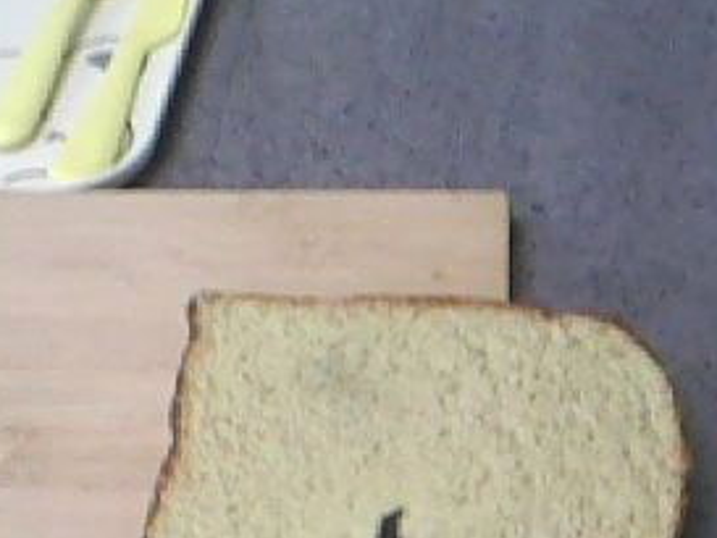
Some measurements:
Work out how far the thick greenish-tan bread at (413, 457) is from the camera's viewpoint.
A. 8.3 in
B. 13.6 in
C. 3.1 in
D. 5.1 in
B.
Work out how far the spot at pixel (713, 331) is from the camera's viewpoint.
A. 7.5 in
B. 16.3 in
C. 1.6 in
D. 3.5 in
B.
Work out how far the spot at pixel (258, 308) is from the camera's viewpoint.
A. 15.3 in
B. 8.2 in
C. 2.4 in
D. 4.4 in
A.
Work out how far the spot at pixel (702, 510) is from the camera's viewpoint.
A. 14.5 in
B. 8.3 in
A.
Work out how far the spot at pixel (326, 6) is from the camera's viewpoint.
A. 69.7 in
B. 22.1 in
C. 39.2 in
B.
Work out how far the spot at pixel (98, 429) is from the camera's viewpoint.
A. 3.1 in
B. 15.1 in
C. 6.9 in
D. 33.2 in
B.
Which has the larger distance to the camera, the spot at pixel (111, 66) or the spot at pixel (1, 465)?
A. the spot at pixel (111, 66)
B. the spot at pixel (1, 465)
A.
